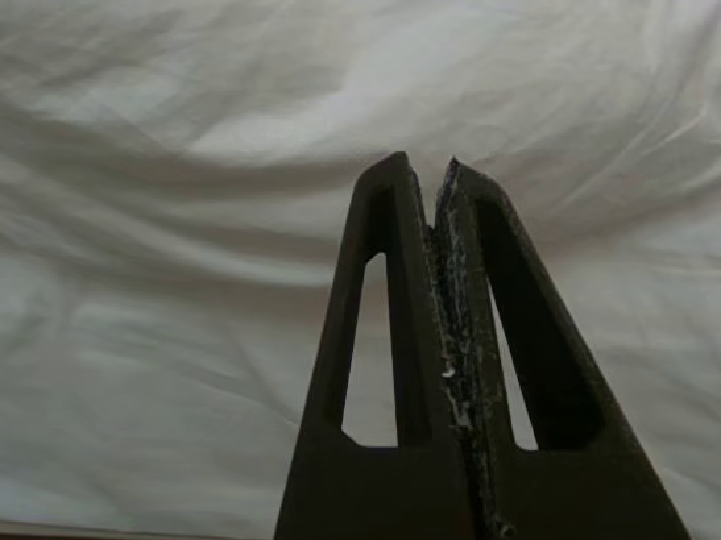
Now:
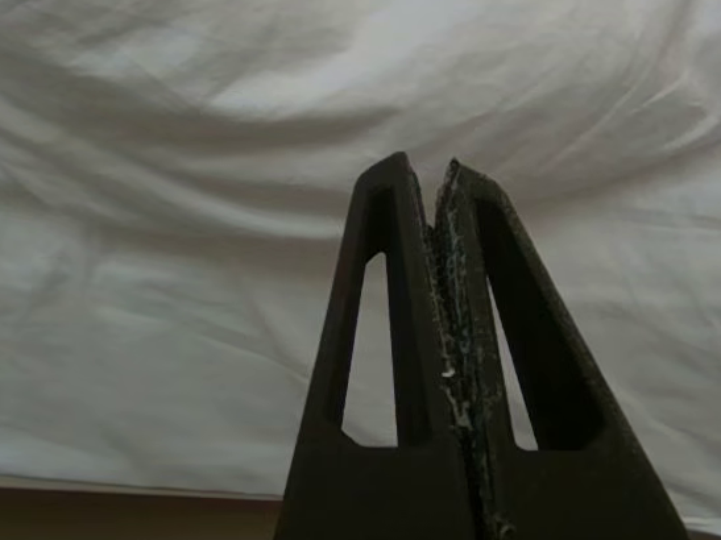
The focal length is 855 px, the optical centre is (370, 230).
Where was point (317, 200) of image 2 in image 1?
[306, 247]
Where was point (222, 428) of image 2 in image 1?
[209, 474]
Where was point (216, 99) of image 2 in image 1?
[196, 144]
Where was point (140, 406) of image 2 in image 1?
[122, 451]
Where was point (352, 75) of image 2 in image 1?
[344, 117]
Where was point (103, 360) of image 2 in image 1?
[83, 403]
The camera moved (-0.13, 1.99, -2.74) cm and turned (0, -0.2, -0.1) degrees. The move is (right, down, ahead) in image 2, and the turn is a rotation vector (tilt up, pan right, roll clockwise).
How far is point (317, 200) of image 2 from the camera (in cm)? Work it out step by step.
Match in image 1: (306, 247)
Lens distortion: small
With the camera's turn undone = (306, 247) rotated by (0, 0.2, 0.1) degrees = (309, 247)
Shift in y = 247 - 200 = 47 px
Pixels from centre = 247 - 230 = 17 px
Depth = (focal length * move down - pixels from centre * move ahead) / shift = (855 * 1.99 - 17 * (-2.74)) / 47 = (1701.45 - (-46.58)) / 47 = 1748.03 / 47 = 37.2 cm
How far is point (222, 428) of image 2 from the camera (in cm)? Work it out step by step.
Match in image 1: (209, 474)
Lens distortion: small
With the camera's turn undone = (209, 474) rotated by (0, 0.2, 0.1) degrees = (212, 474)
Shift in y = 474 - 428 = 46 px
Pixels from centre = 474 - 230 = 244 px
Depth = (focal length * move down - pixels from centre * move ahead) / shift = (855 * 1.99 - 244 * (-2.74)) / 46 = (1701.45 - (-668.56)) / 46 = 2370.01 / 46 = 51.5 cm
